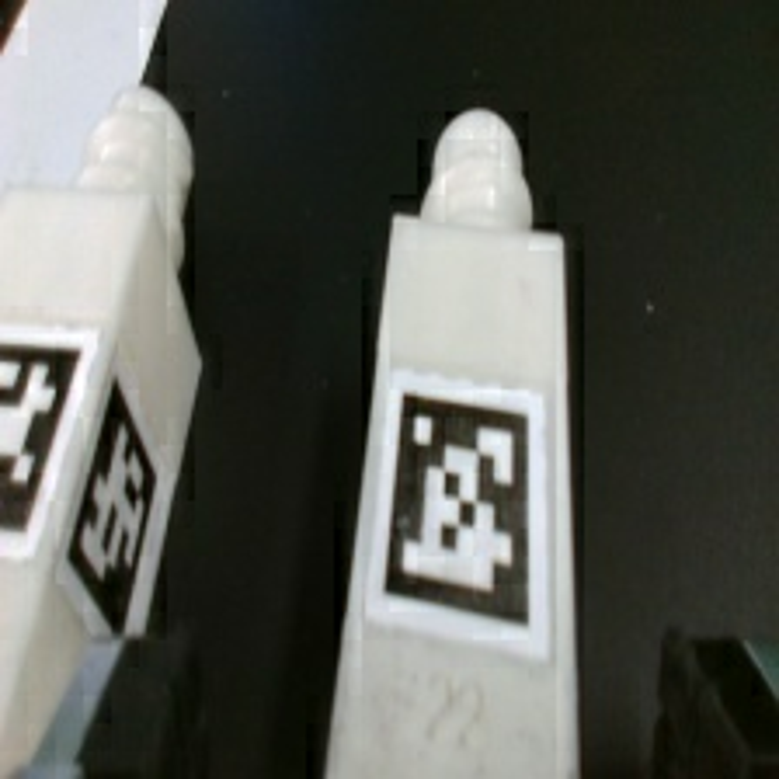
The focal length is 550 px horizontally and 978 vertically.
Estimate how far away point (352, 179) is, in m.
0.14
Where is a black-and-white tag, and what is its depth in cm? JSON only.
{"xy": [464, 495], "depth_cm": 7.8}
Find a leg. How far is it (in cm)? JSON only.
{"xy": [471, 314], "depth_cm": 8.9}
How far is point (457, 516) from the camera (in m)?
0.08
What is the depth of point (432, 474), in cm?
8.0
